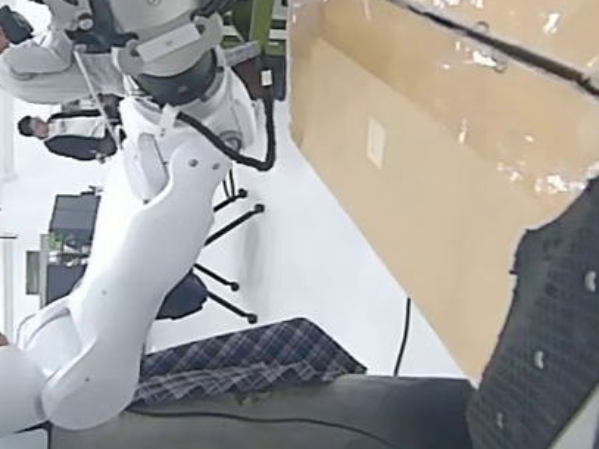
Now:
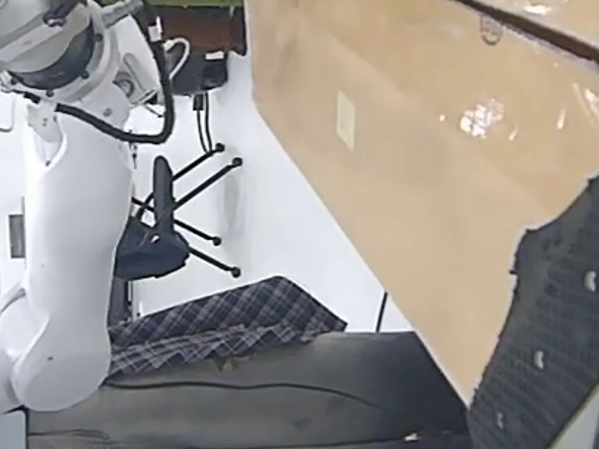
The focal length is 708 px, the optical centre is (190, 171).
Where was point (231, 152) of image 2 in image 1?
[254, 199]
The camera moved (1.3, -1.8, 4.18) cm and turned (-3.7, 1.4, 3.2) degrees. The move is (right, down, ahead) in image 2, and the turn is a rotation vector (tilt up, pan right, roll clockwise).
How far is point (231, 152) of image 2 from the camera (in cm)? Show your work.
Same point in image 1: (254, 199)
Lens distortion: small
Corrected for the turn = (254, 199) rotated by (3.7, -1.4, -3.2) degrees = (237, 150)
Parallax in x = 237 − 231 = 6 px, too small to triangulate
Depth by eye ≈ 373.2 cm
